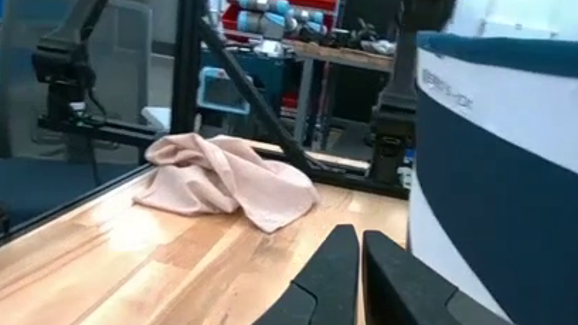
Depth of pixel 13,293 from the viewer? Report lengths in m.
About 0.401 metres
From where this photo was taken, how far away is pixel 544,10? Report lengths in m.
About 4.834 metres
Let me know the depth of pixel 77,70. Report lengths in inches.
About 33.8 inches
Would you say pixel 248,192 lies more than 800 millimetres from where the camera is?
No
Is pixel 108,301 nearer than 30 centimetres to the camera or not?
No
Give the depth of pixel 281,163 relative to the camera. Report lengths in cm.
About 68.4 centimetres
